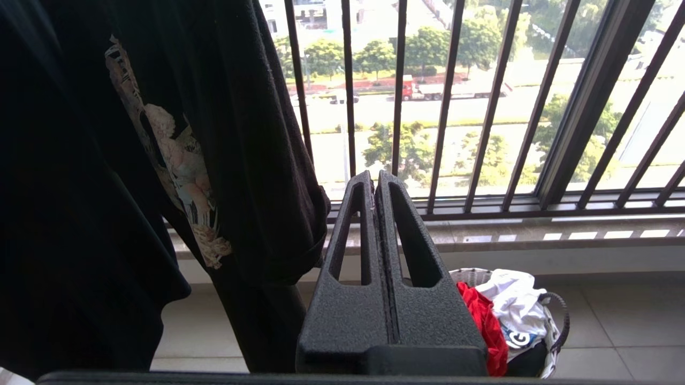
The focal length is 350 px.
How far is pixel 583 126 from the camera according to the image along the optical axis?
0.965 meters

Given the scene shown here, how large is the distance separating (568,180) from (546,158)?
10.7 cm

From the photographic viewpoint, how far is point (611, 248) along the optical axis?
3.681 feet

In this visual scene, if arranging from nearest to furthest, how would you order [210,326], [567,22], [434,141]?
1. [567,22]
2. [434,141]
3. [210,326]

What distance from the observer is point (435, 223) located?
3.881ft

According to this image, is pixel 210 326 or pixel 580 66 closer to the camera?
pixel 580 66

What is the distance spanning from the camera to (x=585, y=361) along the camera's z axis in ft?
3.570

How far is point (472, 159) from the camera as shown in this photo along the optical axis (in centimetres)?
106.6

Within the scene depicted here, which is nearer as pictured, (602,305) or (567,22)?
(567,22)

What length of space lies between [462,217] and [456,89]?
0.446m

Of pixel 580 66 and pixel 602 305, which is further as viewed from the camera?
pixel 602 305

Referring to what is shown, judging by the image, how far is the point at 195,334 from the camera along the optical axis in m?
1.254

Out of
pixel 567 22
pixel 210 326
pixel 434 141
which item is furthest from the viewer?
pixel 210 326

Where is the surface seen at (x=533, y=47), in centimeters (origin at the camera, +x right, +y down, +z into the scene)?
(46.9, -35.5, 83.1)

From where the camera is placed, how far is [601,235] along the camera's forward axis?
1105 millimetres

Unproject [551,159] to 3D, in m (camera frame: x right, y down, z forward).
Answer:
(0.664, -0.111, 1.079)

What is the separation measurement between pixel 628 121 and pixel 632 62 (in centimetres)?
16.5

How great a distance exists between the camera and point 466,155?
105.5 centimetres

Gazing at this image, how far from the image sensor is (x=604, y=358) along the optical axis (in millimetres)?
1089

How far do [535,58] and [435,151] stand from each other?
0.334 m

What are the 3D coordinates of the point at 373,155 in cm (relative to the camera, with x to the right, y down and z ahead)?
(10.2, -12.1, 105.8)

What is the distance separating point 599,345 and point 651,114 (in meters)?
0.733

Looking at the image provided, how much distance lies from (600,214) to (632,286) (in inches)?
13.59
